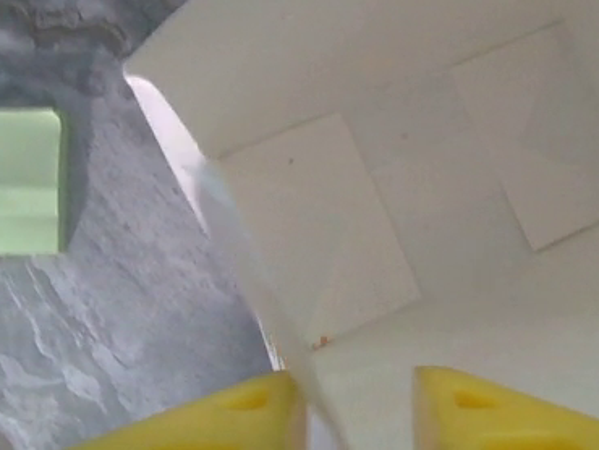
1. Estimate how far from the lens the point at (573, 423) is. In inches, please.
2.8
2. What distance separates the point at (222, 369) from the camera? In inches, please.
13.7
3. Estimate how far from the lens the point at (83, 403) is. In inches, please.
13.9
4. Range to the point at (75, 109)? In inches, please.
14.0
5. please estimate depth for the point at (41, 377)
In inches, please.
14.0
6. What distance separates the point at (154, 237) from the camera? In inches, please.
13.8
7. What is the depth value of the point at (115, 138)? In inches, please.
13.9
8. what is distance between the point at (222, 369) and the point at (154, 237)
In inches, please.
3.1
